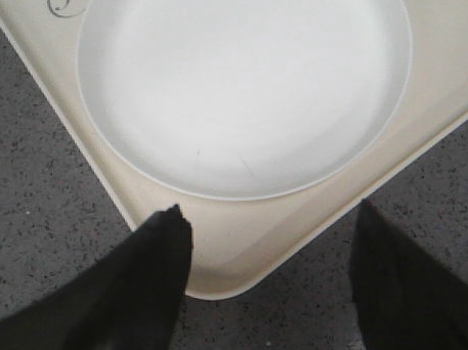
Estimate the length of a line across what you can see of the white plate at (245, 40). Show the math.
Physical size ≈ 18.4 cm
Edge pixels: (78, 54), (411, 54)
Size in the image = 411 - 78 = 333 px
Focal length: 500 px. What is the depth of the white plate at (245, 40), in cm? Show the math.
Distance from the camera = focal length * physical size / size in the image = 500 * 18.4 / 333 = 27.6 cm
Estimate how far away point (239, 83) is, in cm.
28.8
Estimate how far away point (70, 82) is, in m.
0.29
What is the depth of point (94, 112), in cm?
26.5
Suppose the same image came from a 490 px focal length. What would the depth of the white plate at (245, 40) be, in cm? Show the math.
Distance from the camera = focal length * physical size / size in the image = 490 * 18.4 / 333 = 27.1 cm
